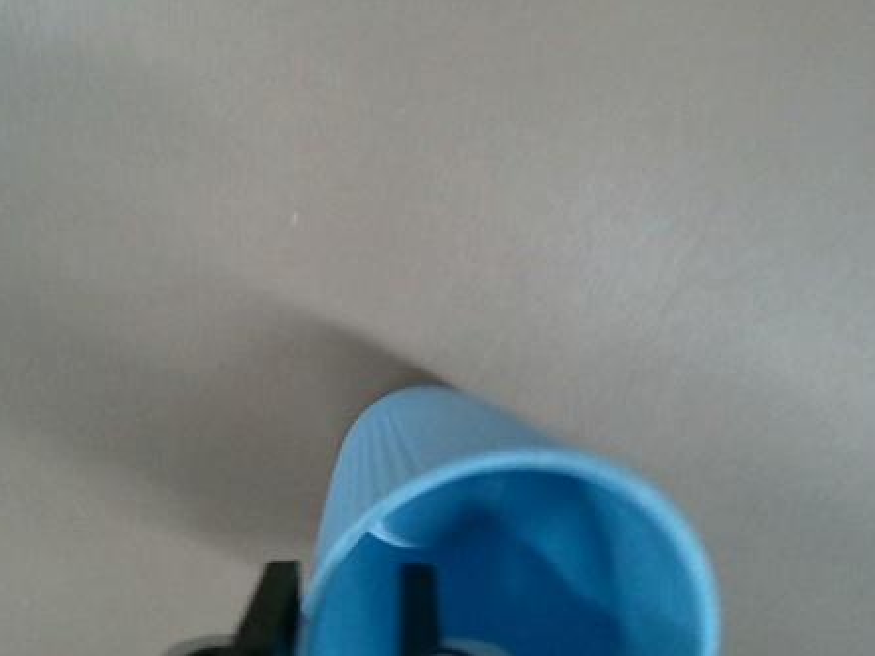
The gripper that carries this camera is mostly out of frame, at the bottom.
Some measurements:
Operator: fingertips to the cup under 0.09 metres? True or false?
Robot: true
